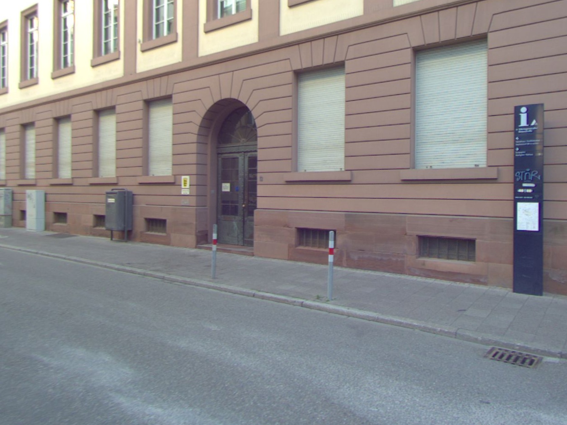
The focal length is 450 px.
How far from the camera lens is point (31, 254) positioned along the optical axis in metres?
11.3

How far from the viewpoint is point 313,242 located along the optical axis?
985 centimetres

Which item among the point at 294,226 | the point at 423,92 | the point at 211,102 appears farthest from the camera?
the point at 211,102

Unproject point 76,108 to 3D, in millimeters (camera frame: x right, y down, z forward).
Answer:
(-7076, -3439, 15242)

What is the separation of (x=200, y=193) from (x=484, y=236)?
7.06 metres

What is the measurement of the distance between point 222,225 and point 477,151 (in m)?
6.74

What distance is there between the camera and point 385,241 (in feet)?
28.4

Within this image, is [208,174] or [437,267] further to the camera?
[208,174]

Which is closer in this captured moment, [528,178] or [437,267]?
[528,178]

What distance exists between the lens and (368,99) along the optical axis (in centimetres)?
878

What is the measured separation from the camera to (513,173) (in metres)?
7.35

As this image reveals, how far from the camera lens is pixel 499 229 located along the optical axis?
24.5ft

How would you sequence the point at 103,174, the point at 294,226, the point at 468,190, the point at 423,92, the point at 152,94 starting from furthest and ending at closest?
the point at 103,174
the point at 152,94
the point at 294,226
the point at 423,92
the point at 468,190

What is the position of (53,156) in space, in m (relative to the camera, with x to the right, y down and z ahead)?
(-8.44, -1.99, 16.39)

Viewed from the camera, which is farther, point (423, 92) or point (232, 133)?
point (232, 133)

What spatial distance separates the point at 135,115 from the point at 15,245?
492 centimetres

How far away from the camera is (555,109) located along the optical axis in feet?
22.8

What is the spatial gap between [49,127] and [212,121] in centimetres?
808

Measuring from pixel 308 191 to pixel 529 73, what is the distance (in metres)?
4.55

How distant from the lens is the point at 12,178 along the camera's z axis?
60.1ft

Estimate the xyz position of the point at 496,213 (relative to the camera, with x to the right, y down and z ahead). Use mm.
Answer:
(3513, 14, 7523)

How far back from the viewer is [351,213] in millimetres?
9041

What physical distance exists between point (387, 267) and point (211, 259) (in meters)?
3.85
